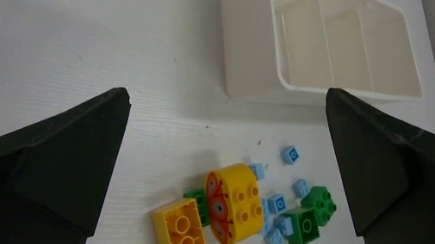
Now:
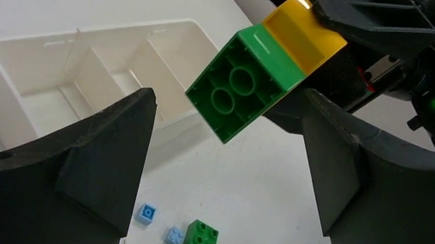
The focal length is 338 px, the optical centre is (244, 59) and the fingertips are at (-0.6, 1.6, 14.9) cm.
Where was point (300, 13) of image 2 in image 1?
out of view
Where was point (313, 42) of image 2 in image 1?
out of view
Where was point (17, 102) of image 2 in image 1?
[270, 10]
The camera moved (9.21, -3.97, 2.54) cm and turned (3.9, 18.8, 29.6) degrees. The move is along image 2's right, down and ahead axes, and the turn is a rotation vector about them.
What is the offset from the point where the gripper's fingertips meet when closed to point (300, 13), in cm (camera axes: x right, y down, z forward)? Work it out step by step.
Same point in image 1: out of view, so can't triangulate
Depth by eye ~ 14.7 cm
Right of the camera = (x - centre x) * depth / focal length = (300 - 244) * 14.7 / 338 = 2.4 cm
Down from the camera = (y - centre y) * depth / focal length = (13 - 59) * 14.7 / 338 = -2.0 cm
From the fingertips = (right, down, depth) - fingertips = (2.4, -2.0, 14.7) - (-0.6, 1.6, 14.9) = (3.0, -3.6, -0.2) cm
Is that point where the fingertips would close? no
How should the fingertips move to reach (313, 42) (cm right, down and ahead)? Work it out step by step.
Same point in image 1: out of view, so can't triangulate
Depth by eye ~ 14.3 cm
Right of the camera = (x - centre x) * depth / focal length = (313 - 244) * 14.3 / 338 = 2.9 cm
Down from the camera = (y - centre y) * depth / focal length = (42 - 59) * 14.3 / 338 = -0.7 cm
From the fingertips = (right, down, depth) - fingertips = (2.9, -0.7, 14.3) - (-0.6, 1.6, 14.9) = (3.5, -2.3, -0.6) cm
Is that point where the fingertips would close? no
